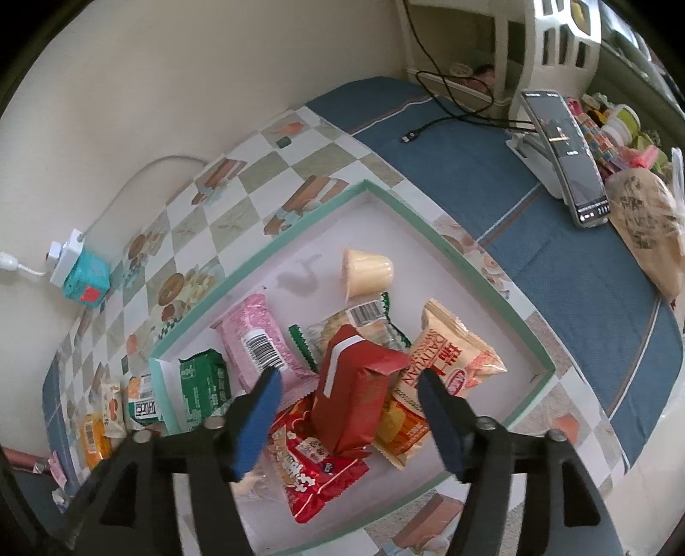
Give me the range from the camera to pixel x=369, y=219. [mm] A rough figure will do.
about 239 mm
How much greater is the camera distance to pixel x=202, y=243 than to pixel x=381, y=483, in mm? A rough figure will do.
about 128 mm
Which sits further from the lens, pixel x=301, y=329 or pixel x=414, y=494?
pixel x=301, y=329
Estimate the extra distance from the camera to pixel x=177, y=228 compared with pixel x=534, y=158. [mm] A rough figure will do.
about 93 mm
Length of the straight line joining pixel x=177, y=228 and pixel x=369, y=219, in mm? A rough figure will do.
about 283 mm
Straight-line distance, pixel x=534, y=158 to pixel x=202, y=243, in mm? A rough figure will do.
about 426 mm
